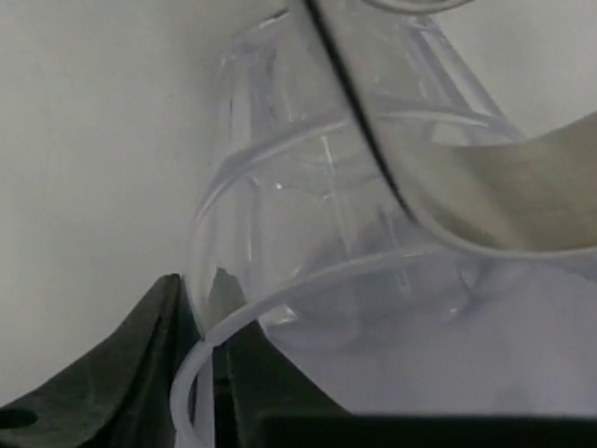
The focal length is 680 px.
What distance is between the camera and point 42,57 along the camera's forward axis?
0.155 meters

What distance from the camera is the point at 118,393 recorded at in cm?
8.3

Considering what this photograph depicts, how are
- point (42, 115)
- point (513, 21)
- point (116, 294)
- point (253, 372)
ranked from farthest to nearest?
point (116, 294) → point (513, 21) → point (42, 115) → point (253, 372)

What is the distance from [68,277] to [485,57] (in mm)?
144

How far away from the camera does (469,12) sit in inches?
7.22

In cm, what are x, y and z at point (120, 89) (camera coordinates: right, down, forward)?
(-4.5, -3.4, 16.9)

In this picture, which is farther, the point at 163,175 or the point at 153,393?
the point at 163,175

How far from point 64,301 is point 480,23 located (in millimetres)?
156

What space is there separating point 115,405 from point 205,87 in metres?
0.114

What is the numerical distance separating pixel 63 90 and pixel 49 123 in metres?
0.011

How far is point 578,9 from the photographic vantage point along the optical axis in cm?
19.4

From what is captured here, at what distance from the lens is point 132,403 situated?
0.085 metres

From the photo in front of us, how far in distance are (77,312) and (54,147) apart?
76 mm

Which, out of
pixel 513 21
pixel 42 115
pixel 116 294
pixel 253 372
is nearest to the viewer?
pixel 253 372

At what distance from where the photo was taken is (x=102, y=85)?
16.6cm

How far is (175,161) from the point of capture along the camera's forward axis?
0.193 metres

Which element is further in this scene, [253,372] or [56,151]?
[56,151]

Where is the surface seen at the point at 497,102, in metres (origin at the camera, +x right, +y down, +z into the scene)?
(0.060, -0.037, 0.212)

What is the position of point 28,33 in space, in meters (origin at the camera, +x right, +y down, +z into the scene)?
(-0.062, -0.044, 0.150)

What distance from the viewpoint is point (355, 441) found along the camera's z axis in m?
0.034

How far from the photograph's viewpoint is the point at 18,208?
0.617ft

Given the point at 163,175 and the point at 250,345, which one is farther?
the point at 163,175

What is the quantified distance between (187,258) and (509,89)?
114mm
